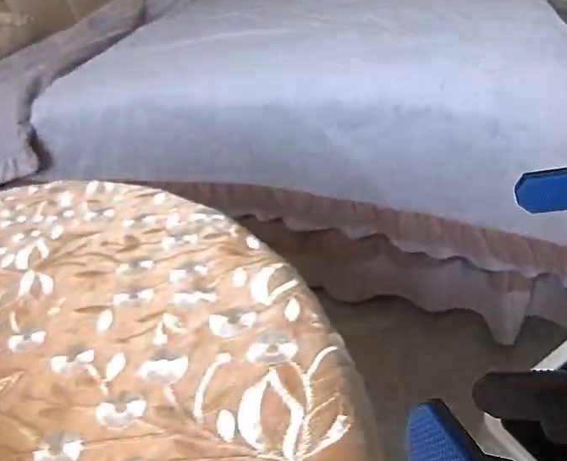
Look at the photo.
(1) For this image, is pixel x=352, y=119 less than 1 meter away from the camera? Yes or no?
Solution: Yes.
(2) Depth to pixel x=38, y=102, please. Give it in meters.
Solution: Pixel x=38, y=102 lies at roughly 1.136 meters from the camera.
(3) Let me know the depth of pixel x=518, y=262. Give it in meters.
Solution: In camera coordinates, pixel x=518, y=262 has a depth of 0.778 meters.
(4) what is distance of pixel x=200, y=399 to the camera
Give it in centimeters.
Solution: The camera is separated from pixel x=200, y=399 by 23.3 centimeters.
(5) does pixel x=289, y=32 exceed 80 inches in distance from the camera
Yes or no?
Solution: No.
